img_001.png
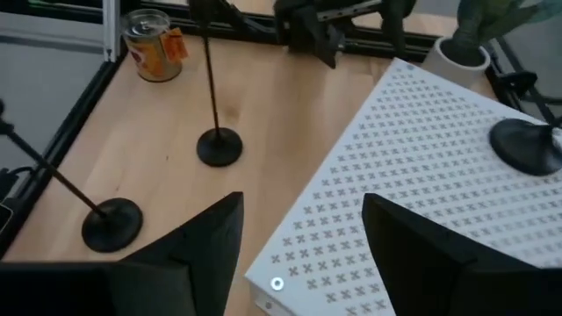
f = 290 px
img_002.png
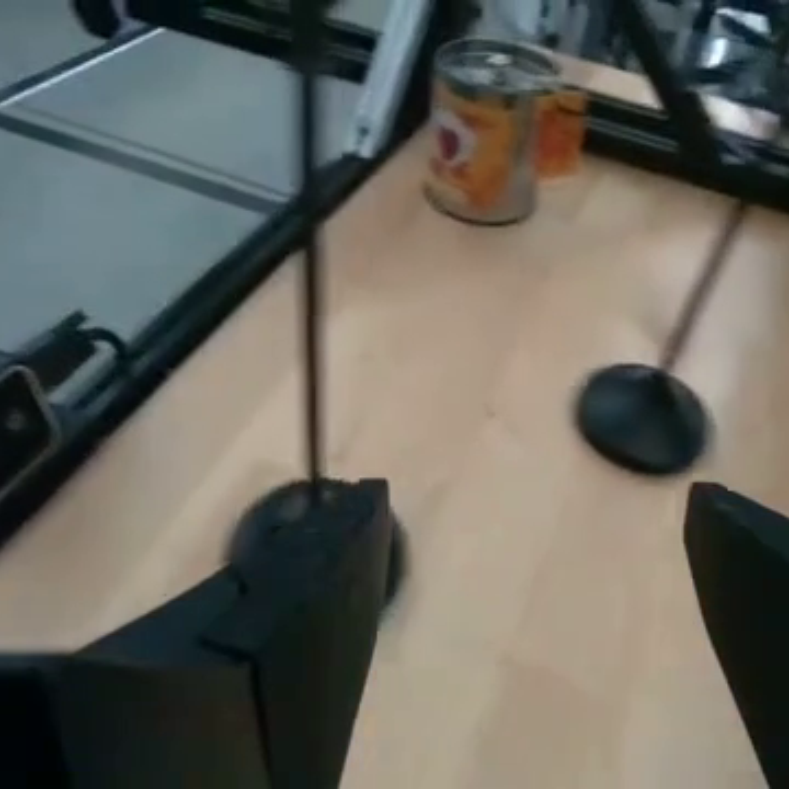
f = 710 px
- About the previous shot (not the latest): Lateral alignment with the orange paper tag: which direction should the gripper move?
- left
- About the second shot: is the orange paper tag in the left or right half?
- right
